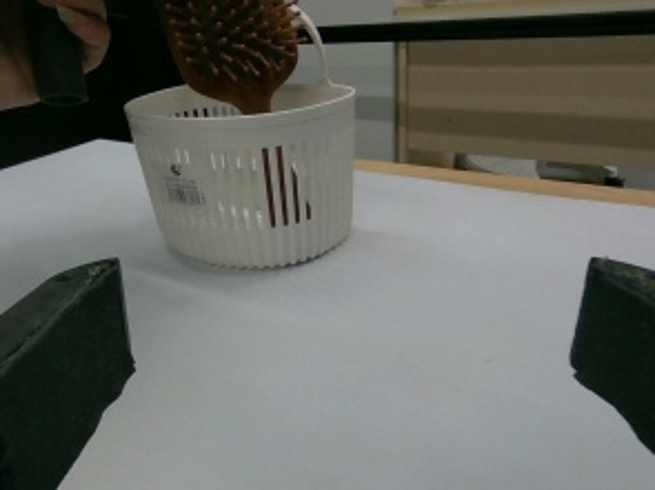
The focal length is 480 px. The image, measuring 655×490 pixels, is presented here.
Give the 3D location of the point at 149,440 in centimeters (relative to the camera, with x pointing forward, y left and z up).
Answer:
(19.3, 7.2, -8.0)

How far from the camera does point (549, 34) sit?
3.207 ft

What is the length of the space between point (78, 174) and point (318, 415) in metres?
0.458

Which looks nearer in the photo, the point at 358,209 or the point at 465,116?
the point at 358,209

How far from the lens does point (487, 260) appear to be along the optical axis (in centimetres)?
31.1

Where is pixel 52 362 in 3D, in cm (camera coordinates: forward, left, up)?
(6.9, 4.1, -1.7)

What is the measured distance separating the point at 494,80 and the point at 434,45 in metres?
0.195

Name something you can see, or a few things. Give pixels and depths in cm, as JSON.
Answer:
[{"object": "round white slotted plastic basket", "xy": [249, 189], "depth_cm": 28.5}]

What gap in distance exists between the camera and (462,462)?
17.8 cm

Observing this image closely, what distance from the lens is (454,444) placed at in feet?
0.608

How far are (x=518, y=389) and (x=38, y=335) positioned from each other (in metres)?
0.194

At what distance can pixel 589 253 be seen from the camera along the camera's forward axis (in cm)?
31.1

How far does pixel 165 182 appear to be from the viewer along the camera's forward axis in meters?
0.300

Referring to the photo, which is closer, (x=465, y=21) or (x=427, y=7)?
(x=465, y=21)

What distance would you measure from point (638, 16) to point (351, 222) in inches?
33.70

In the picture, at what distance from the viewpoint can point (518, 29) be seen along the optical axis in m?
1.006

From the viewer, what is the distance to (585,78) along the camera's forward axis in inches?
48.86
